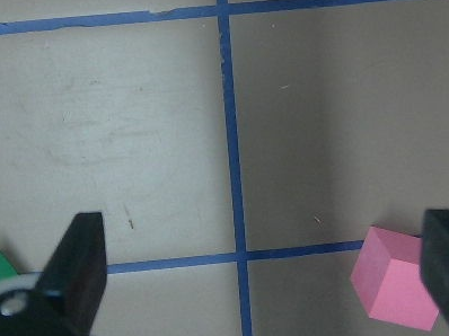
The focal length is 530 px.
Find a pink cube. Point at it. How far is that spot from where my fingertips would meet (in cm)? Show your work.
Where the fingertips would meet: at (262, 220), depth ≈ 15.9 cm
Pink cube: at (392, 291), depth ≈ 45.9 cm
Forward = object depth − fingertip depth = 45.9 − 15.9 = 30.0 cm
Right of the fingertips ≈ 13.4 cm
Down from the fingertips ≈ 13.5 cm
Distance = √(forward² + right² + down²) = √(30.0² + 13.4² + 13.5²) = 35.5 cm
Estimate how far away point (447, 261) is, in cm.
12.7
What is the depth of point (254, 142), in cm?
48.8
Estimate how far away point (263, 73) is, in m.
0.474
